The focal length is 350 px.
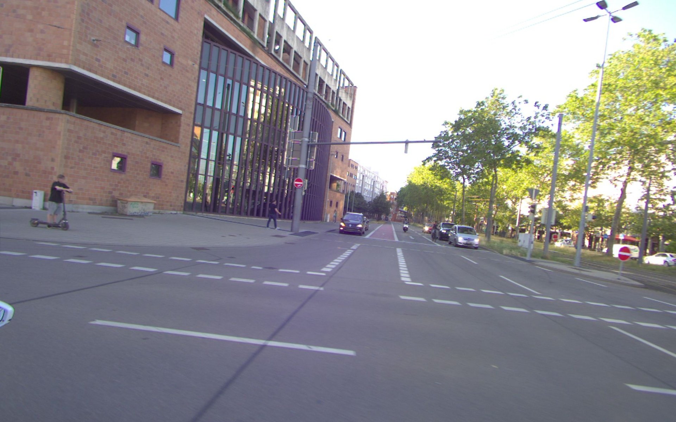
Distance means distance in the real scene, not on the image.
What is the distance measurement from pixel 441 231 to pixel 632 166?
57.1ft

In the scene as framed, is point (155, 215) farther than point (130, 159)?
Yes

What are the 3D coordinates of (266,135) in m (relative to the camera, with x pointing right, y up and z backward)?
(-5.89, 6.57, -27.99)

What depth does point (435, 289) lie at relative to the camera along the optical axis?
338 inches

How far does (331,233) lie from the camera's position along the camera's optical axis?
88.0 feet

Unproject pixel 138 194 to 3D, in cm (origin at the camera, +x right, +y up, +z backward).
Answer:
(-1160, 145, -2005)

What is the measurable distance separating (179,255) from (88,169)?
37.7 feet

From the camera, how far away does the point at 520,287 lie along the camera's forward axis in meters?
10.5

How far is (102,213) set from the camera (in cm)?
1825

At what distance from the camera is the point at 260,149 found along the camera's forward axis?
27616mm

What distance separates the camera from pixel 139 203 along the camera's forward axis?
18.5m

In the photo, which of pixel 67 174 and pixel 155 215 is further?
pixel 155 215

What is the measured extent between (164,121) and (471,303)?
22431 millimetres

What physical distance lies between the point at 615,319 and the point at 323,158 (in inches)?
1274

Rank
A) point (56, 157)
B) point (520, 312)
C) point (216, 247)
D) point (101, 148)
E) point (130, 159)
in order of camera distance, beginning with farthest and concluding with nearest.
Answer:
1. point (130, 159)
2. point (101, 148)
3. point (56, 157)
4. point (216, 247)
5. point (520, 312)

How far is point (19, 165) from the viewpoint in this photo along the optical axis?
16150mm

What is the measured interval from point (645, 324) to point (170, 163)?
23.2 metres

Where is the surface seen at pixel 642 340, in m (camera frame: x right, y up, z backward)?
(5.13, -1.96, -5.89)

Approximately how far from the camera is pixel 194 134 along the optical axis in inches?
1063

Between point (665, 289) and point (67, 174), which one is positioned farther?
point (67, 174)

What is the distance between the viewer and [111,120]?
2285 centimetres

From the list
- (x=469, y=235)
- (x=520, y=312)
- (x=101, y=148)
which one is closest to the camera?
(x=520, y=312)

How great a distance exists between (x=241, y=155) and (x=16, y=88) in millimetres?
13113
